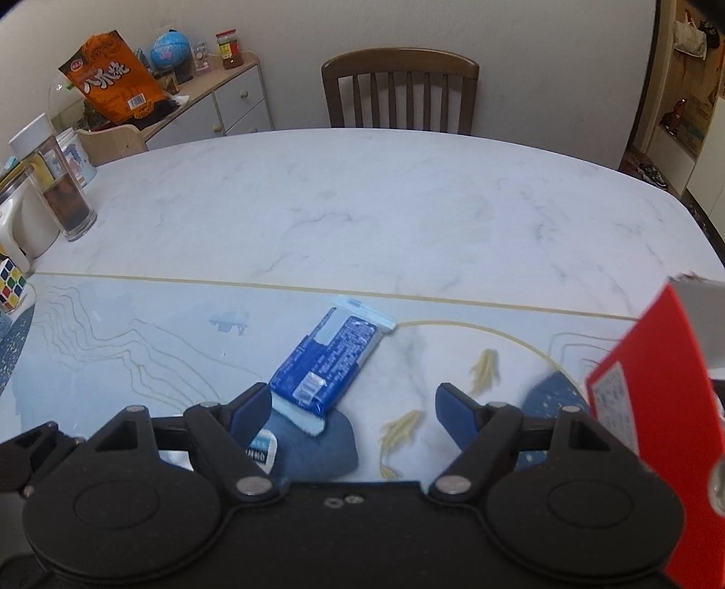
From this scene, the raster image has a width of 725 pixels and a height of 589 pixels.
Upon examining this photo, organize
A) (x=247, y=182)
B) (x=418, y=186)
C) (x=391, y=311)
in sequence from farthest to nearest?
(x=247, y=182)
(x=418, y=186)
(x=391, y=311)

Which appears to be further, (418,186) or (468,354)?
(418,186)

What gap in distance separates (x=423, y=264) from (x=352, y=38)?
0.91 metres

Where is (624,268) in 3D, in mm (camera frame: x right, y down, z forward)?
(270, -41, 257)

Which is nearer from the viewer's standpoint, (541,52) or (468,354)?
(468,354)

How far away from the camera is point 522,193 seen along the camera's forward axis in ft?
1.08

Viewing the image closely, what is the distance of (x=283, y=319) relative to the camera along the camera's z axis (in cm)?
25.3

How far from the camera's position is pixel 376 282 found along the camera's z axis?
0.27m

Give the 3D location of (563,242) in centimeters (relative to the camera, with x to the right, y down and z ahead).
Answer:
(20.3, -6.6, 28.1)

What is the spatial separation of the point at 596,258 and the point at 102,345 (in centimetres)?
48.1

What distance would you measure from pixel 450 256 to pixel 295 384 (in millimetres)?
167

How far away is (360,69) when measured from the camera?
77.2cm

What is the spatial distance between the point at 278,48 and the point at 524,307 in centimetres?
106.9

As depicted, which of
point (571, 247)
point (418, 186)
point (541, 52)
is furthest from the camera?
point (541, 52)

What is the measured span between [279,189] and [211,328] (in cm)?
18.7

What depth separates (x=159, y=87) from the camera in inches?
19.01

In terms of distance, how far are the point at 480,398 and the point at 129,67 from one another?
0.74m

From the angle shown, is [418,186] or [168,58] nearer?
[418,186]

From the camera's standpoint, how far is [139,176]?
0.45 metres

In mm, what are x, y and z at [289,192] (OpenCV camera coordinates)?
(-72, -129, 354)

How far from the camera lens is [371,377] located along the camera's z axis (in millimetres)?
219

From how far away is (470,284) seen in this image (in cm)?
25.9

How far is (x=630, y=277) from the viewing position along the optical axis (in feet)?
0.82
